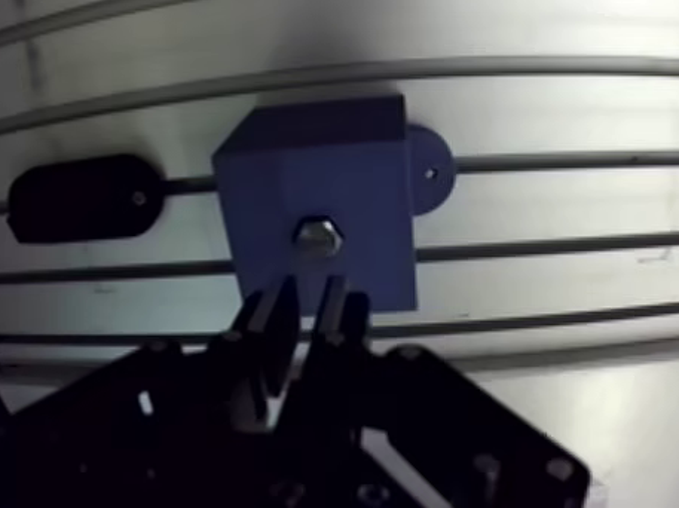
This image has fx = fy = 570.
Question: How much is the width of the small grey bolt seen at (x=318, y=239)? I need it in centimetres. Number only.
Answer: 1.9

